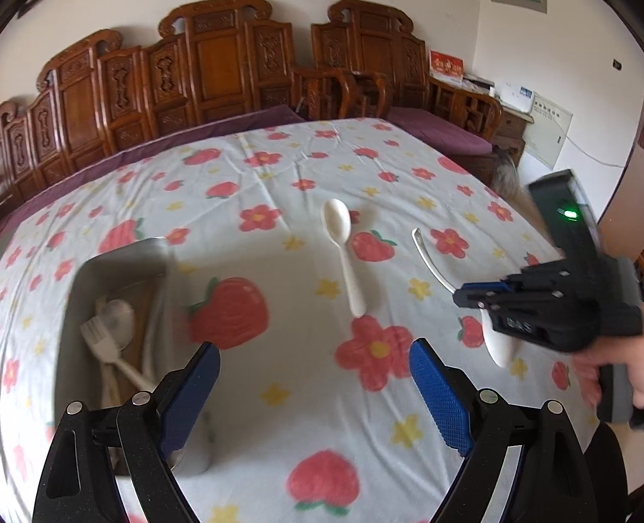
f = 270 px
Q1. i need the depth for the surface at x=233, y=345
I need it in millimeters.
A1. 206 millimeters.

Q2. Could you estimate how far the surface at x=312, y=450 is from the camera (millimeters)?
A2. 152 millimeters.

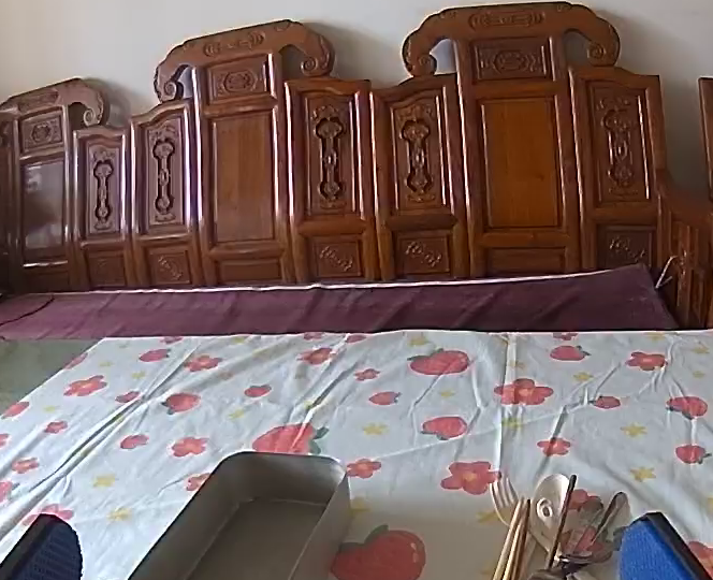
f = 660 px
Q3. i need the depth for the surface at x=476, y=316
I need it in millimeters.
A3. 1301 millimeters.

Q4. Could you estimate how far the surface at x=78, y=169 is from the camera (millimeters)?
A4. 1858 millimeters.

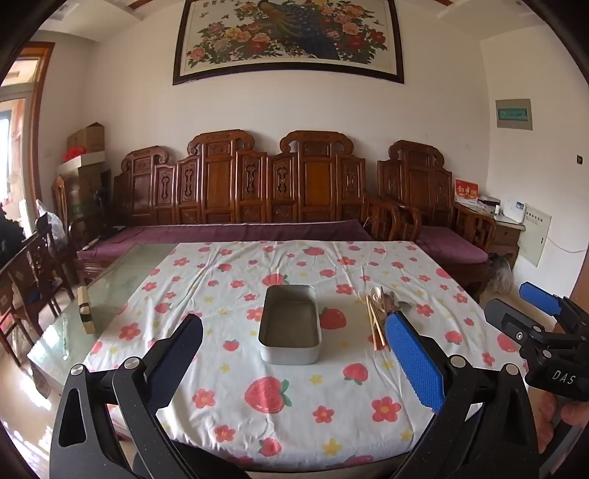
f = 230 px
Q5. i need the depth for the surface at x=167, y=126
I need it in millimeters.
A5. 1393 millimeters.

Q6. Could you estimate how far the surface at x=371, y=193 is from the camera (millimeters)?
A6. 1595 millimeters.

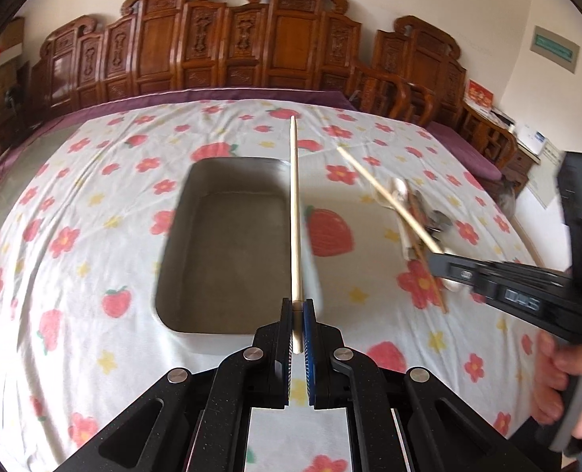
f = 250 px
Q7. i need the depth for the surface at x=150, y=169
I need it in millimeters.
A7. 334 millimeters.

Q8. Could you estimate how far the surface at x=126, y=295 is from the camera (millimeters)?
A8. 198 millimeters.

